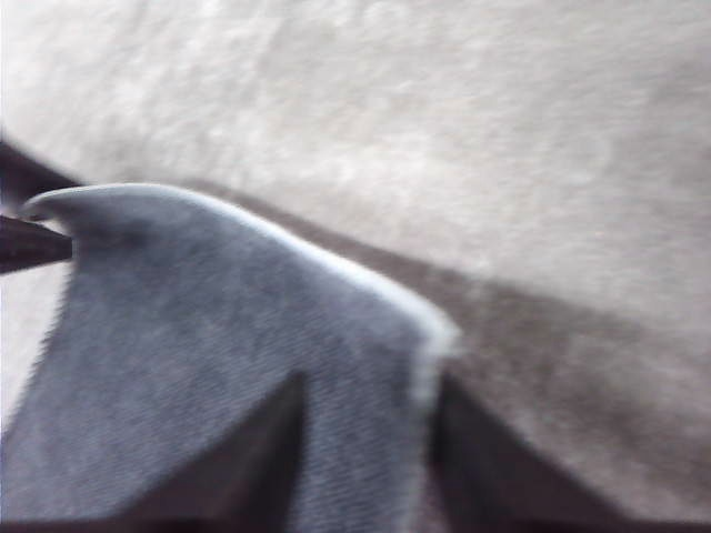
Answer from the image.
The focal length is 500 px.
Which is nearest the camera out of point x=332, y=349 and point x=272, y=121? point x=332, y=349
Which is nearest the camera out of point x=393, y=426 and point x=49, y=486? point x=393, y=426
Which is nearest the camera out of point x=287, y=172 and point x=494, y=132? point x=494, y=132
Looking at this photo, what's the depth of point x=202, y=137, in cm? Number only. 24.1
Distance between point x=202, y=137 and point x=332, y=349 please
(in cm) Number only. 13.9
